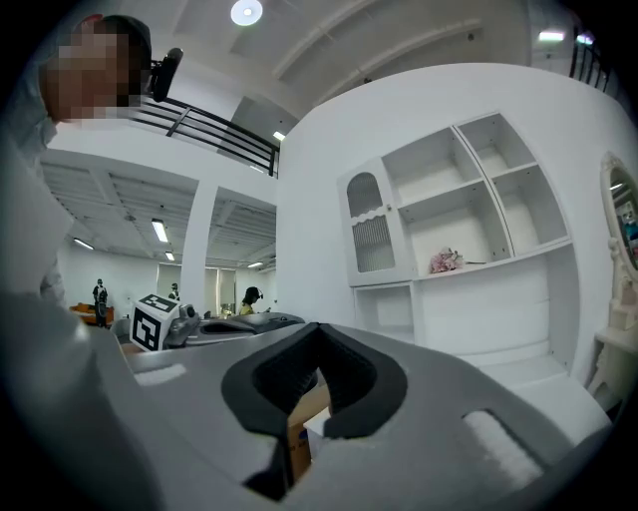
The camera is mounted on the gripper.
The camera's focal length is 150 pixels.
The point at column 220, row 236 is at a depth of 288.8 cm.
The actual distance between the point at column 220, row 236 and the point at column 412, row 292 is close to 346.3 cm.
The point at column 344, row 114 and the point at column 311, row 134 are 48.6 cm apart.
